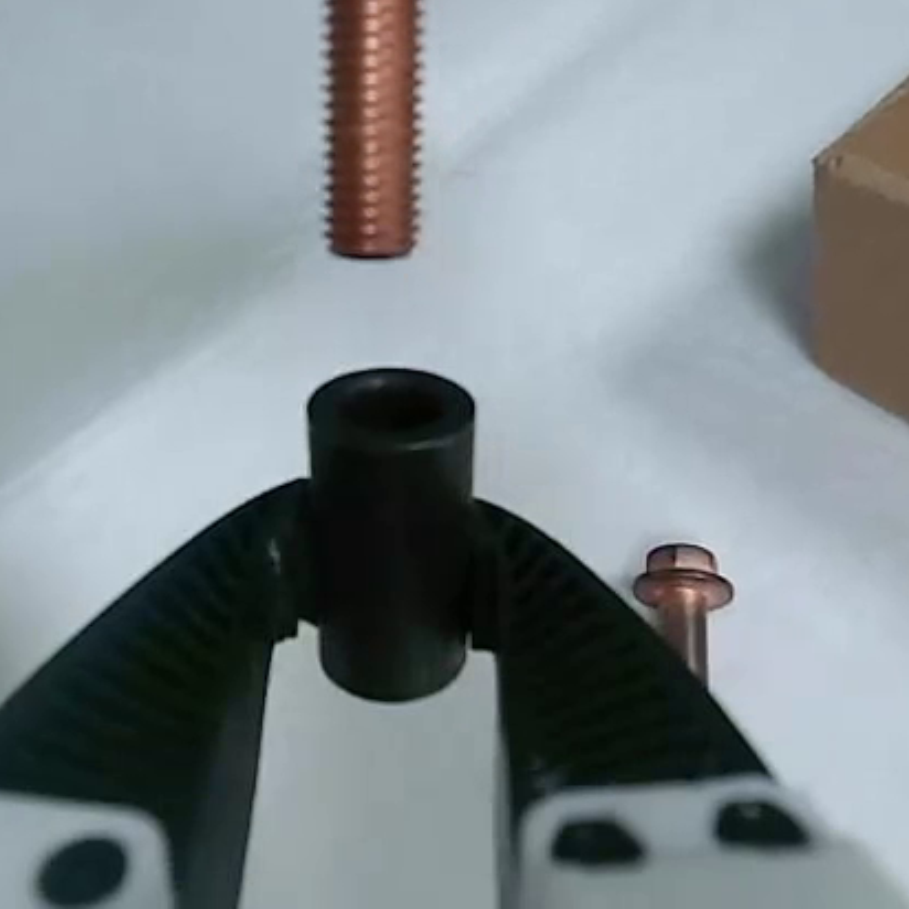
Operator: Check whether the sleeve measures more than 1 centimetre from side to side.
Robot: yes
Operator: What is the longest dimension of the sleeve?
Robot: 4.4 centimetres
Operator: Distance between the sleeve at (x=391, y=523) and the bolt at (x=371, y=93) please
Robot: 5.3 centimetres
